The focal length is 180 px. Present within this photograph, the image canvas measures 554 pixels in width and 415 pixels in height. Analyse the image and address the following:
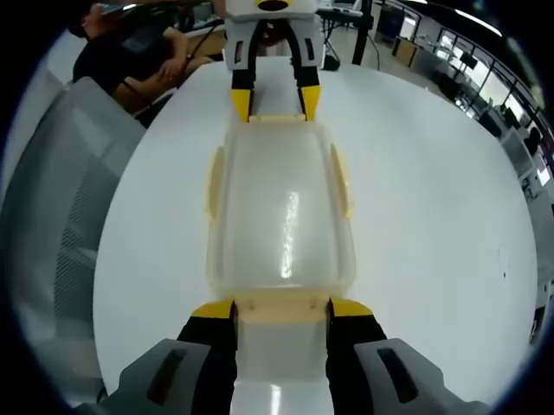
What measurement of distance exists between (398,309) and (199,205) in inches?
7.81

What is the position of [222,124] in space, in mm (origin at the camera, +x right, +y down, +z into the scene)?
(-72, -111, 200)

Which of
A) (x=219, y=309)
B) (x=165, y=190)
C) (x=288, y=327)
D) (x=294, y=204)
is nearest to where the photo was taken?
(x=219, y=309)

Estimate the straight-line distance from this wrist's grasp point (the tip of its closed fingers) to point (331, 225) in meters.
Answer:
0.055

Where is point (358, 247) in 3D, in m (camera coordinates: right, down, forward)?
(0.064, 0.028, 0.138)

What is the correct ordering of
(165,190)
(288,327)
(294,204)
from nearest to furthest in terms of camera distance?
(288,327) → (294,204) → (165,190)

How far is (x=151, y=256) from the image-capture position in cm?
13.5

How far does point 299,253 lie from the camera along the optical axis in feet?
0.410

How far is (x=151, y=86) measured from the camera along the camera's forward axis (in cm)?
36.9

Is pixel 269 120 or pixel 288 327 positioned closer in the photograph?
pixel 288 327

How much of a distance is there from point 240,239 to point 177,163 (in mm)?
122

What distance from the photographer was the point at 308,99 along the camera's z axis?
16.6 cm

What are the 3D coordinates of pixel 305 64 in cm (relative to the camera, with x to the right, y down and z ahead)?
(2.6, -15.2, 13.9)

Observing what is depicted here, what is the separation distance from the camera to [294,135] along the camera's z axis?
0.174m

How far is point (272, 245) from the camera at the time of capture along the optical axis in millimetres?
127

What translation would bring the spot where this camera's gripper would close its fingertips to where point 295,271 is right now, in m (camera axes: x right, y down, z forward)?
(-0.001, -0.016, -0.008)

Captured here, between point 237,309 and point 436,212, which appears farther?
point 436,212

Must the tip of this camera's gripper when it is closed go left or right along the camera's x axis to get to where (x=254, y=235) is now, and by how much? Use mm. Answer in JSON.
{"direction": "left", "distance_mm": 29}

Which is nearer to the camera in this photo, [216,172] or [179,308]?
[179,308]

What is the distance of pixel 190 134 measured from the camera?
0.195m

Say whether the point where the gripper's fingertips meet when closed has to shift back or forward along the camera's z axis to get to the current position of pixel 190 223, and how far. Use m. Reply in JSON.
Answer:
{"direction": "forward", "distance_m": 0.020}

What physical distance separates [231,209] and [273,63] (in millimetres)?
349

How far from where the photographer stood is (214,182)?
0.150 meters

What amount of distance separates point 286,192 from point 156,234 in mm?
127

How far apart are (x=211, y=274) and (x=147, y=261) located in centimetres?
7.2

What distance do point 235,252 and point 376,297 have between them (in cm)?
11.6

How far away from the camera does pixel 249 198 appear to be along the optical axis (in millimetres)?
143
